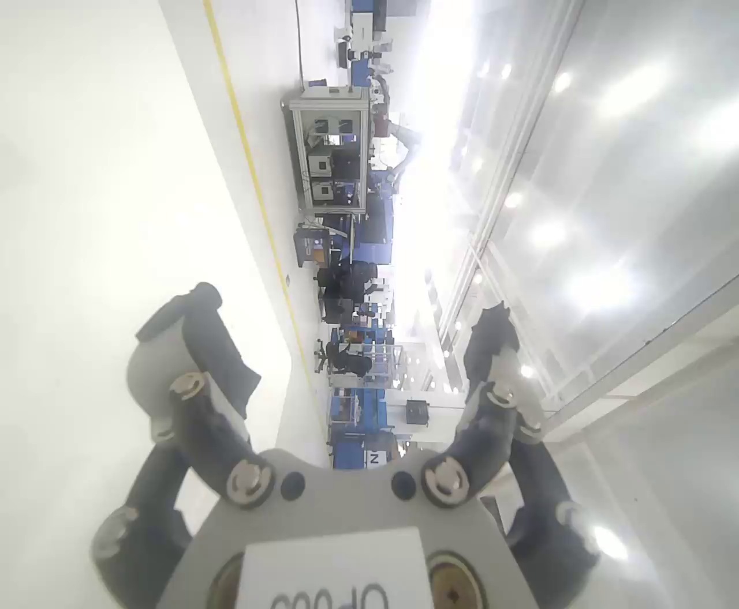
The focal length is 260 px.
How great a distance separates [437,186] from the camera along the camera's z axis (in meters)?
6.392

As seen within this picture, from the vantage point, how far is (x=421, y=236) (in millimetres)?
6777

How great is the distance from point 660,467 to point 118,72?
5.782 m

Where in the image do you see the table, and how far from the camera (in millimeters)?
[86,229], 245 millimeters

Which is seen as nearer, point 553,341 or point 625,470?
point 625,470

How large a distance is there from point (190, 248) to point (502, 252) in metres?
7.033

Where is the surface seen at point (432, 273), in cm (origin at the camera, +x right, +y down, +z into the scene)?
(222.7, -83.0, 738.1)

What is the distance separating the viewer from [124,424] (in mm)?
290

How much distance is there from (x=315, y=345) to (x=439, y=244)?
14.292 feet

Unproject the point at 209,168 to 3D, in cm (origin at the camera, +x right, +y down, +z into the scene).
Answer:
(-24.5, -22.6, 43.2)

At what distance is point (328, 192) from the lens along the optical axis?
11.384ft

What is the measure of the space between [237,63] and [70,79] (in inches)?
90.63

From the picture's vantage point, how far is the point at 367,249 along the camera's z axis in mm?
4323

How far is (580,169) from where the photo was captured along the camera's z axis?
4253 millimetres

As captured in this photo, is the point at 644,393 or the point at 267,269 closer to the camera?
the point at 267,269

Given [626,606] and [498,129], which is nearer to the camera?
[626,606]

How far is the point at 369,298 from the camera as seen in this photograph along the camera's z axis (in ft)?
18.805

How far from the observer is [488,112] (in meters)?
5.574
